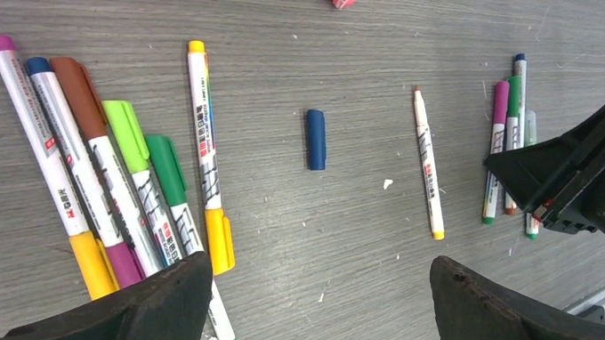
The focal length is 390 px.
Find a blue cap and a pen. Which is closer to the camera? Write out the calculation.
Blue cap: pixel (314, 116), depth ~ 26.6 cm
Pen: pixel (217, 222), depth ~ 23.4 cm
Compare the depths: 23.4 < 26.6
Answer: pen
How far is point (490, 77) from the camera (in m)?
0.375
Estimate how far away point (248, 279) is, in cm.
25.7
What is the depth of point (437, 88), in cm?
33.7
